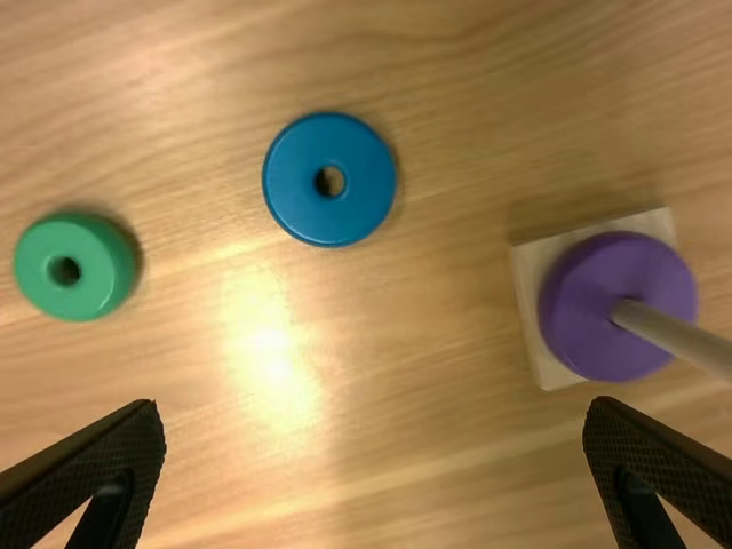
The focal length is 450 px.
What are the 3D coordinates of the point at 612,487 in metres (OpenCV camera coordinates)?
(0.040, 0.035, 0.073)

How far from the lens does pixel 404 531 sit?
0.285 m

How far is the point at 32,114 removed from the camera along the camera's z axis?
0.740 ft

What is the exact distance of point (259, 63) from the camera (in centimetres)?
22.4

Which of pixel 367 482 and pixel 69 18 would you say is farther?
pixel 367 482

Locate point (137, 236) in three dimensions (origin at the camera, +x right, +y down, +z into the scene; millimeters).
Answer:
(-125, -20, 240)

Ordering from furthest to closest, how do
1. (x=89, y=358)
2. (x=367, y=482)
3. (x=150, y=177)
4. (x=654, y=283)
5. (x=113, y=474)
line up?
(x=367, y=482) > (x=89, y=358) > (x=150, y=177) > (x=654, y=283) > (x=113, y=474)

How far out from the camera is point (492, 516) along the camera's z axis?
285 millimetres

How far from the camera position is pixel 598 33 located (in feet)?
0.741

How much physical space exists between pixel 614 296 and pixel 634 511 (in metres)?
0.169

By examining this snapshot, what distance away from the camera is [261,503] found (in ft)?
0.912

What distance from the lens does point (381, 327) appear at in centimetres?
25.6

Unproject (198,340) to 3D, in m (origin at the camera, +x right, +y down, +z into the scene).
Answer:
(-0.098, 0.039, 0.254)

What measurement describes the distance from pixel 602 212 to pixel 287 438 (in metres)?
0.224

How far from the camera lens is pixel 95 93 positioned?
0.736 feet

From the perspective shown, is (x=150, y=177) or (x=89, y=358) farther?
(x=89, y=358)

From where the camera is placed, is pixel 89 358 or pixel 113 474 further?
pixel 89 358

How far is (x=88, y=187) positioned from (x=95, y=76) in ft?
0.184

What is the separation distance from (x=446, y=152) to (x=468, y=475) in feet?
0.642

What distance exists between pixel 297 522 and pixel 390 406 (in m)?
0.099

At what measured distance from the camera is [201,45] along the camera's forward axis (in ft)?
0.726

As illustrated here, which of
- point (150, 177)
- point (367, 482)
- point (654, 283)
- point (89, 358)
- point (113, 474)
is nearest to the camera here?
point (113, 474)

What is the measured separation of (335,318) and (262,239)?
0.060 m
